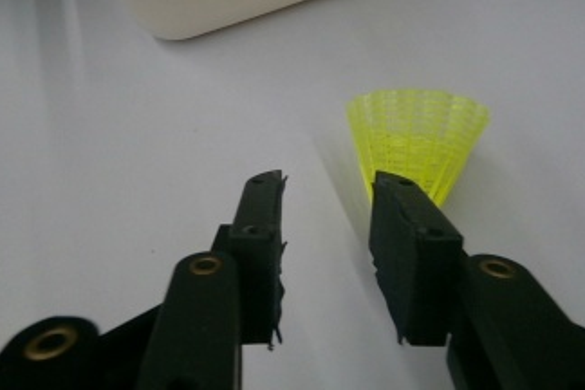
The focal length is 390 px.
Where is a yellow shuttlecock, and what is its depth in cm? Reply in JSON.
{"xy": [417, 127], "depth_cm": 16.0}
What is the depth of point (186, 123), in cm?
23.4
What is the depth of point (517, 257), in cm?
18.4
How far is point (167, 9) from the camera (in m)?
0.230
